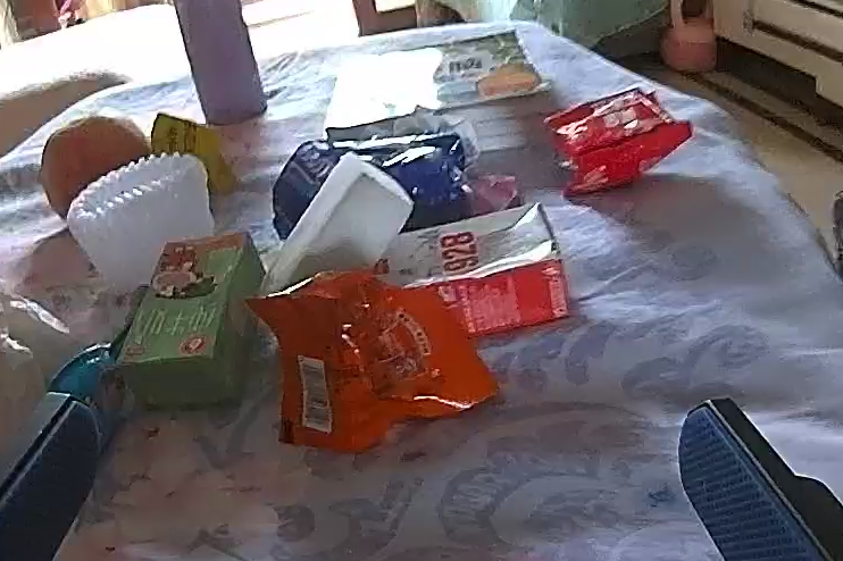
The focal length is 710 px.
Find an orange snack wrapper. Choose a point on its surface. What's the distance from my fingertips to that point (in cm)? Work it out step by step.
Where the fingertips would meet: at (386, 391), depth: about 12.9 cm
Orange snack wrapper: at (372, 353), depth: about 25.2 cm
Ahead = object depth - fingertip depth = 25.2 - 12.9 = 12.3 cm
Right of the fingertips: about -0.4 cm
Down from the fingertips: about 2.0 cm
Distance = sqrt(ahead^2 + right^2 + down^2) = sqrt(12.3^2 + (-0.4)^2 + 2.0^2) = 12.5 cm
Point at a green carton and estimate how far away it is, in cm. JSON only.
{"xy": [189, 333], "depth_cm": 28.1}
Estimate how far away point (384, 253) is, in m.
0.311
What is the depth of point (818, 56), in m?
1.326
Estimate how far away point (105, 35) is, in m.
1.931
